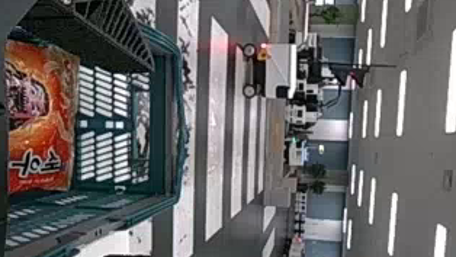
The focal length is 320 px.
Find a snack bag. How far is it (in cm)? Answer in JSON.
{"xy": [41, 67], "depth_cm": 31.5}
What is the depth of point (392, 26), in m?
7.28
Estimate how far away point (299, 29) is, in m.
9.59
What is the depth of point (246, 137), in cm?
472.0
